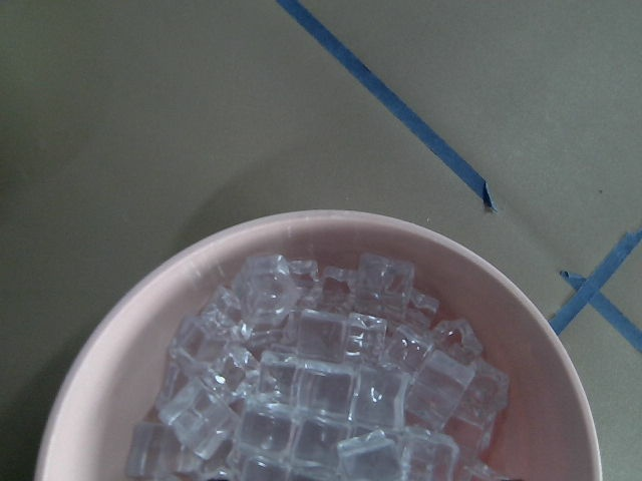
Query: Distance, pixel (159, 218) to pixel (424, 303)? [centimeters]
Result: 15.6 cm.
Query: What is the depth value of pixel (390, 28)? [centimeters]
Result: 29.0 cm.
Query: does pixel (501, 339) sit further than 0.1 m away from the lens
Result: Yes.
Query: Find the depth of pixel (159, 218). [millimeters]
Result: 268 mm.
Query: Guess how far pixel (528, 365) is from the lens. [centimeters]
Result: 19.3 cm.
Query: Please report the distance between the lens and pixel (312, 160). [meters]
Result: 0.278 m.
